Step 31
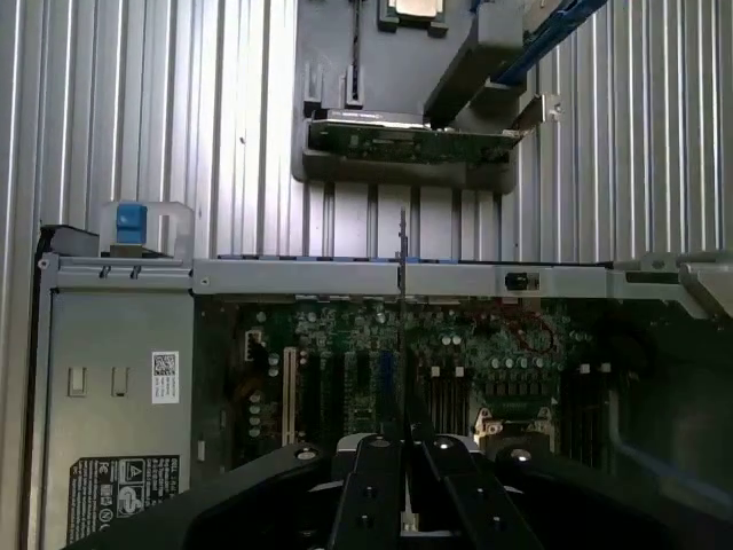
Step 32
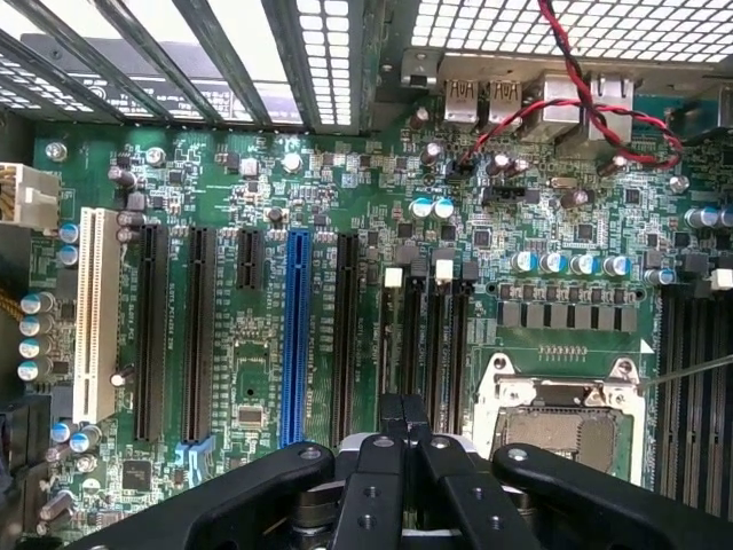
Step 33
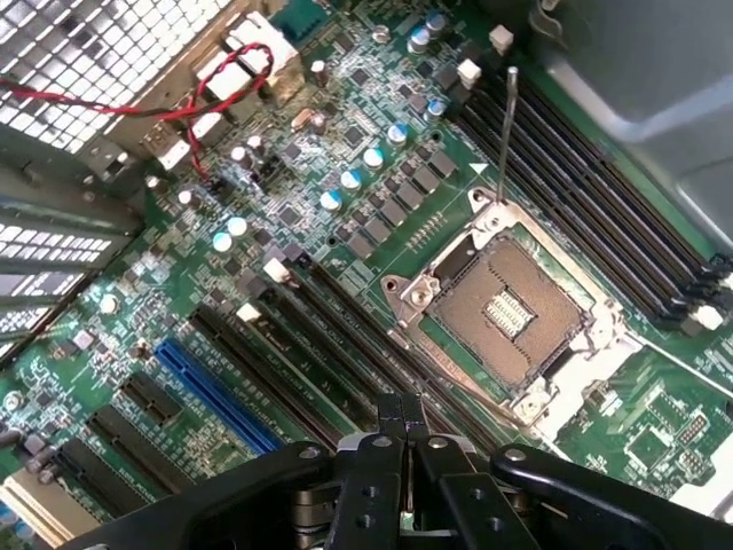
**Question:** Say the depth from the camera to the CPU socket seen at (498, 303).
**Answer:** 20.4 cm

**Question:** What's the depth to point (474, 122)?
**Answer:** 20.0 cm

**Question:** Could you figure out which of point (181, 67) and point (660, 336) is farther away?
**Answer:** Point (660, 336)

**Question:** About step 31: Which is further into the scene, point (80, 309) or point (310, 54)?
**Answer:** Point (310, 54)

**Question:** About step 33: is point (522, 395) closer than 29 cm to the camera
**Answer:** Yes

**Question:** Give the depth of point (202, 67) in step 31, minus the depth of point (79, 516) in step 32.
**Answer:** 20.3 cm

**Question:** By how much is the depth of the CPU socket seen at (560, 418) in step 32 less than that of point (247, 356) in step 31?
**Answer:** 17.0 cm

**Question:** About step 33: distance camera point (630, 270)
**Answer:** 20.6 cm

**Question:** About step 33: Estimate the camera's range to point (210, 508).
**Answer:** 8.1 cm

